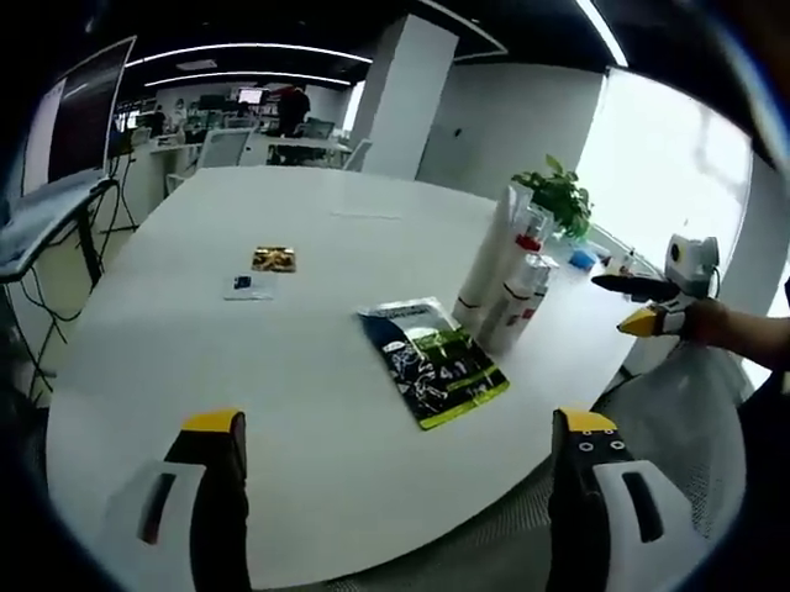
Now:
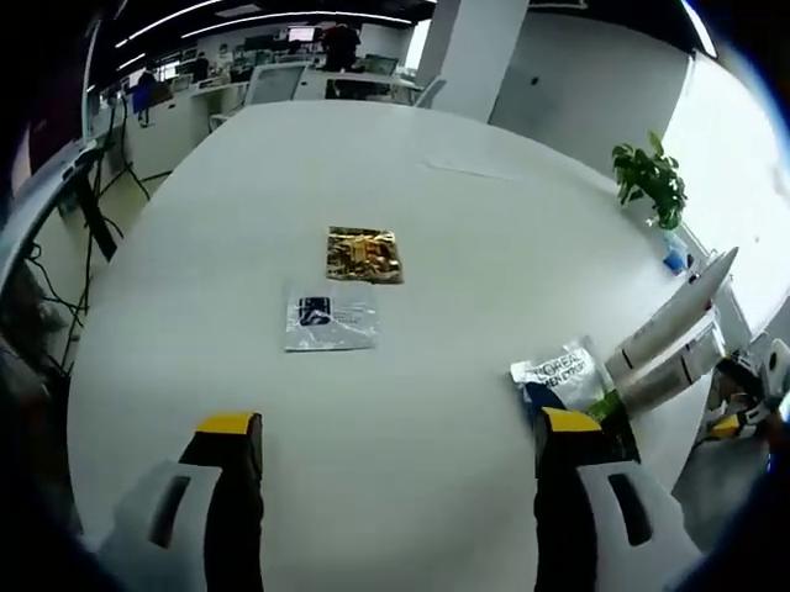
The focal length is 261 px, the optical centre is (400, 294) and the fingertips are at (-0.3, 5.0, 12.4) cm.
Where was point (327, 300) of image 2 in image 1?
[249, 278]
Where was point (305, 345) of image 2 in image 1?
[234, 297]
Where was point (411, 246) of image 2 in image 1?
[307, 257]
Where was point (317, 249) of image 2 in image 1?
[248, 257]
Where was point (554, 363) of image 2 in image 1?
[397, 308]
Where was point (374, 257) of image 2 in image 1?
[280, 260]
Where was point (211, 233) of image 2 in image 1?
[182, 250]
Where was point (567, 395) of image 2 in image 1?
[405, 323]
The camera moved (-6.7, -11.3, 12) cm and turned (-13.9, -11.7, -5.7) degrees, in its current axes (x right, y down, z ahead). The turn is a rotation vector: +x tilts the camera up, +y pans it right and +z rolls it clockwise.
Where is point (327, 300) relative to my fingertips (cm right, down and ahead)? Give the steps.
In image 1: (249, 278)
Lens distortion: noticeable, but triangulation still works here
With the camera's turn undone = (249, 278) rotated by (13.9, 11.7, 5.7) degrees = (313, 204)
Shift in y = 204 - 300 = -96 px
Pixels from centre = 204 - 294 = -90 px
Depth = (focal length * move down - pixels from centre * move ahead) / shift = (261 * (-11.3) - (-90) * 12) / (-96) = (-2949.3 - (-1080)) / (-96) = -1869.3 / (-96) = 19.5 cm
Right of the camera: about -5.6 cm
Down from the camera: about 0.4 cm
From the fingertips = (right, down, depth) - fingertips = (-5.6, 0.4, 19.5) - (-0.3, 5.0, 12.4) = (-5.3, -4.6, 7.1) cm
Would closing now pinch that exact spot? no
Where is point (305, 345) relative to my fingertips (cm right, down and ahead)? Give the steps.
In image 1: (234, 297)
Lens distortion: noticeable, but triangulation still works here
With the camera's turn undone = (234, 297) rotated by (13.9, 11.7, 5.7) degrees = (301, 222)
Shift in y = 222 - 345 = -123 px
Pixels from centre = 222 - 294 = -72 px
Depth = (focal length * move down - pixels from centre * move ahead) / shift = (261 * (-11.3) - (-72) * 12) / (-123) = (-2949.3 - (-864)) / (-123) = -2085.3 / (-123) = 17.0 cm
Right of the camera: about -6.5 cm
Down from the camera: about 3.5 cm
From the fingertips = (right, down, depth) - fingertips = (-6.5, 3.5, 17.0) - (-0.3, 5.0, 12.4) = (-6.2, -1.5, 4.6) cm
Would closing now pinch that exact spot? no
